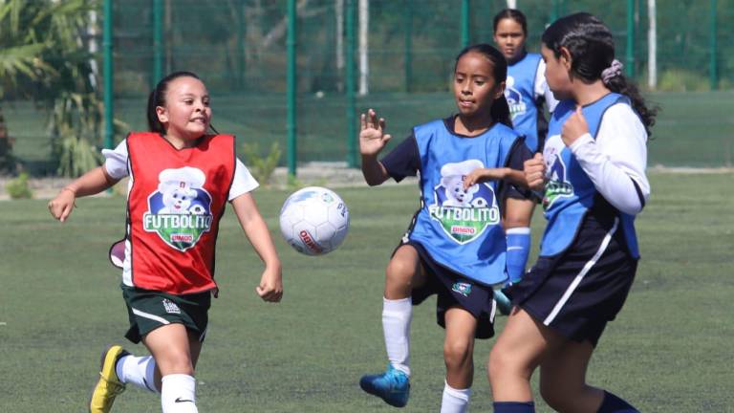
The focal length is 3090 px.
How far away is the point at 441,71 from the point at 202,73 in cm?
369

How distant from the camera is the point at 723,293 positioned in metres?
20.1

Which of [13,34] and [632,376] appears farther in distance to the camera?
[13,34]

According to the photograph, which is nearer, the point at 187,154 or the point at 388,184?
the point at 187,154

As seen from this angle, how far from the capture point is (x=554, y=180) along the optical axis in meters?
10.6

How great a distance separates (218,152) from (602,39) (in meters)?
2.05

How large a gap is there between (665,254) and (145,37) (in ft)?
48.7

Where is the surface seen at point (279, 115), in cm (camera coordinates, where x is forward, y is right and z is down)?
(3887, -110, -115)

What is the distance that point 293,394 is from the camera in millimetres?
14070

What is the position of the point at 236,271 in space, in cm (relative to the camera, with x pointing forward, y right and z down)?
(2267, -96, 47)

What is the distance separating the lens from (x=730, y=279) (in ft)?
70.3

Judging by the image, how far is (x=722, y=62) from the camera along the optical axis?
44.8 metres

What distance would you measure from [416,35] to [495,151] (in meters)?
28.7

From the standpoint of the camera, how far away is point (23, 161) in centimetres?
3622

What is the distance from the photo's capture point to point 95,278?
2186cm

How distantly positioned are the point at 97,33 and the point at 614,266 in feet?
90.7

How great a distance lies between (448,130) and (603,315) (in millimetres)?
2604

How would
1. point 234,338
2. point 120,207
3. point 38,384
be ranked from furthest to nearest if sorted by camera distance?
point 120,207 → point 234,338 → point 38,384

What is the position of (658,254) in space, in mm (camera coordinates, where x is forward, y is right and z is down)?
(24109, 2271, 377)

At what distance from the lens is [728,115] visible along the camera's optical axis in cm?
4353

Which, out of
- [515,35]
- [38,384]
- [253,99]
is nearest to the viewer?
[38,384]

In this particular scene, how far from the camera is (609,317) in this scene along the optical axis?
10.6 metres

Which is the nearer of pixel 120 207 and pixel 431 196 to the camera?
pixel 431 196
